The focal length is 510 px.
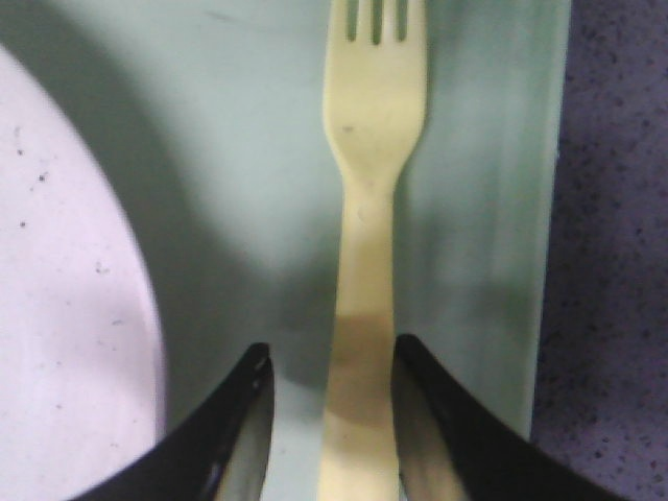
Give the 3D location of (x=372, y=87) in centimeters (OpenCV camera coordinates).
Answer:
(1.0, -3.7, 12.7)

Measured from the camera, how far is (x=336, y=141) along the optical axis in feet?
0.420

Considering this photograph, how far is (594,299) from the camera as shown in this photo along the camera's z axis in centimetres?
14.0

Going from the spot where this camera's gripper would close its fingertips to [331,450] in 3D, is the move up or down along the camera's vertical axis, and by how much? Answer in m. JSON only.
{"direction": "down", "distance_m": 0.023}

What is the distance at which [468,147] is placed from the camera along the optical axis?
133 mm

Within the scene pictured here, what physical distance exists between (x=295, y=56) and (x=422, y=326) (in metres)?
0.077

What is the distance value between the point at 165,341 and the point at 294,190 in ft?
0.175

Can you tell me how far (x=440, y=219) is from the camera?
0.443ft

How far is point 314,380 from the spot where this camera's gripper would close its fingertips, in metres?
0.025

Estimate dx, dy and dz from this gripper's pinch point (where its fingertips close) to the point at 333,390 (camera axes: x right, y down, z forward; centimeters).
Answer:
(-0.2, 0.7, 1.6)

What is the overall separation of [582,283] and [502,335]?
0.087ft

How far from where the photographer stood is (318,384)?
0.139 metres

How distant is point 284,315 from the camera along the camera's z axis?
13.8 centimetres

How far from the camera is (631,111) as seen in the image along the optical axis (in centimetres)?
13.5

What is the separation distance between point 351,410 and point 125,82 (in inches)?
3.98

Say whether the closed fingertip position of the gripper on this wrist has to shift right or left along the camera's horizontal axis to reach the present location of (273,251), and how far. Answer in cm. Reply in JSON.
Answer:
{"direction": "left", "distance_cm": 1.8}

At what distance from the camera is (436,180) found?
0.134 m

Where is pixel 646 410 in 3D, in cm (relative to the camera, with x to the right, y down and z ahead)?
(8.7, 4.7, 14.3)

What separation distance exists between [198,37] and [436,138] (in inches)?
2.59

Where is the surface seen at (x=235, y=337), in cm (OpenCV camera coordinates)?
(-2.6, 2.7, 13.8)

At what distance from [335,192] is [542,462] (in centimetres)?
8.3

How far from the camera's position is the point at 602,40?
0.133 metres
